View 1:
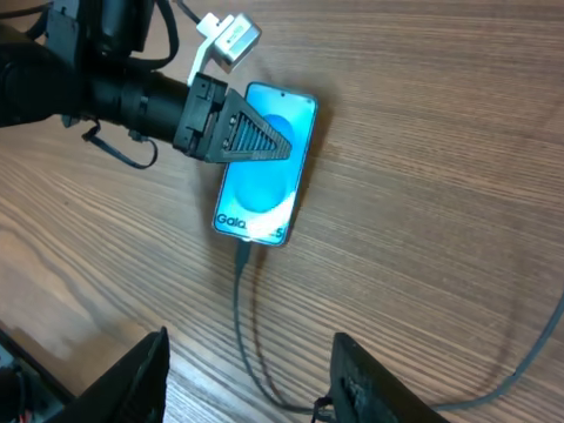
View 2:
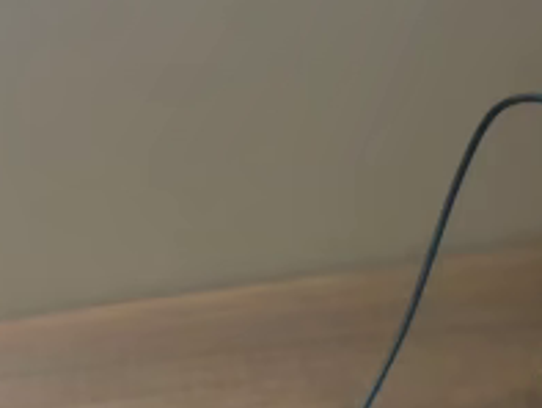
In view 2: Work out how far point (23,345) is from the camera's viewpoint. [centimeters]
60.4 cm
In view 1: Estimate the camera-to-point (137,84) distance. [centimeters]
30.1 cm
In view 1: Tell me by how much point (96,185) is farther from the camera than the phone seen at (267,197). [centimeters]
13.4 cm
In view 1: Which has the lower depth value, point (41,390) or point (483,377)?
point (483,377)
